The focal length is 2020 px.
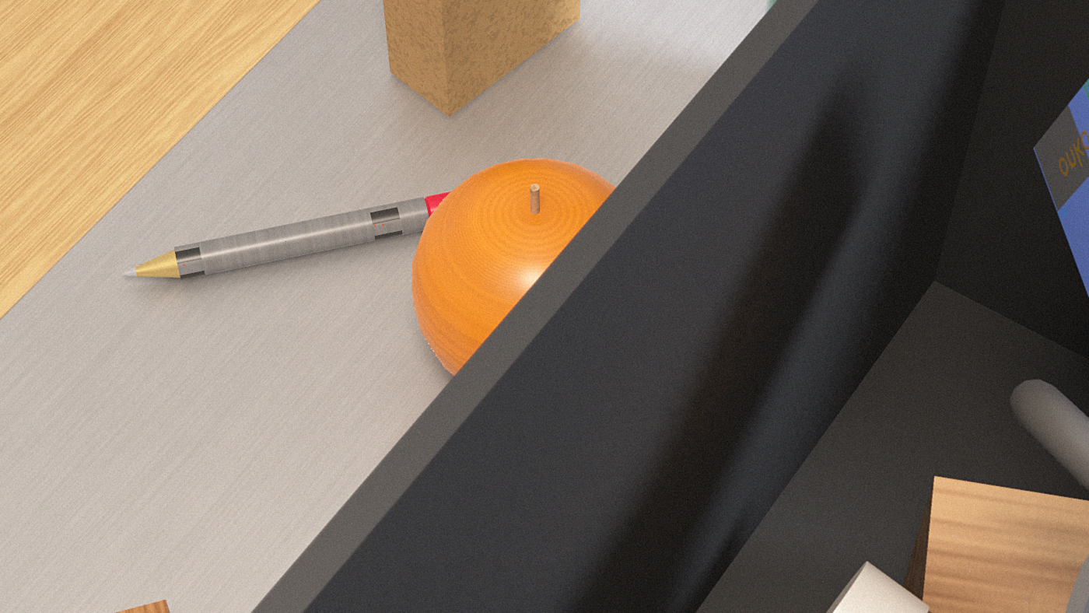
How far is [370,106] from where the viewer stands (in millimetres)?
657

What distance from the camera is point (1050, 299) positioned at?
0.586 metres

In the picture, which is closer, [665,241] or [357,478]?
[665,241]

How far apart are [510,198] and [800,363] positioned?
3.74 inches

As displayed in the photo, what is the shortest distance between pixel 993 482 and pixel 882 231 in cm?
9.4

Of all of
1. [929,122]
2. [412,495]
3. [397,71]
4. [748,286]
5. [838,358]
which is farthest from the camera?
[397,71]

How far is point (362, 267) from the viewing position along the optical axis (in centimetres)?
61.9

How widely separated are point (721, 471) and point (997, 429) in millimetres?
122

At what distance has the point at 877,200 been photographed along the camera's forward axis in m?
0.498

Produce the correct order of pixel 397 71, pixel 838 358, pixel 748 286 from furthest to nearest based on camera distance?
pixel 397 71
pixel 838 358
pixel 748 286

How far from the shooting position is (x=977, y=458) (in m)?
0.575

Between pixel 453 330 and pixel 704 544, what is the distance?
9.2 centimetres

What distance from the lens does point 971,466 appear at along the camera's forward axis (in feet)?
1.880

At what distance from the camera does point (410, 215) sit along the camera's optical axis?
61.9 cm

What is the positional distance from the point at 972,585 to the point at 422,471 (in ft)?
0.677

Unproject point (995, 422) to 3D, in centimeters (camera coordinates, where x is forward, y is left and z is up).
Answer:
(58.2, -13.0, -3.4)

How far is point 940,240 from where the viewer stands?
0.590m

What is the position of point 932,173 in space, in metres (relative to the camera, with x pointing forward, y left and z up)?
(0.537, -0.103, 0.036)

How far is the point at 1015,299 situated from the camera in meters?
0.595

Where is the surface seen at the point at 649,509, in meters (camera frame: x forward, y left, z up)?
(0.453, -0.024, -0.046)

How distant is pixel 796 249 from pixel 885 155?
4.5 centimetres

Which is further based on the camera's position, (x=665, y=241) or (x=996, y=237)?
(x=996, y=237)
